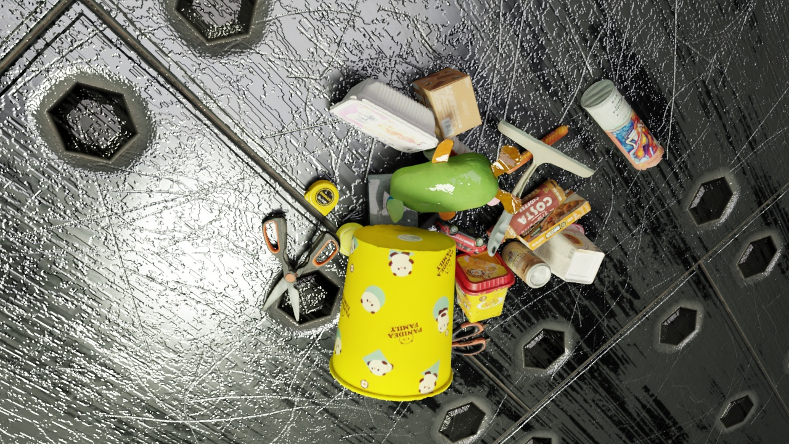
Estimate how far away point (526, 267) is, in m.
1.169
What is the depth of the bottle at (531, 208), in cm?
118.2
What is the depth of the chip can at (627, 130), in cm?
116.2
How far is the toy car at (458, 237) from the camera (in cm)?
116.0
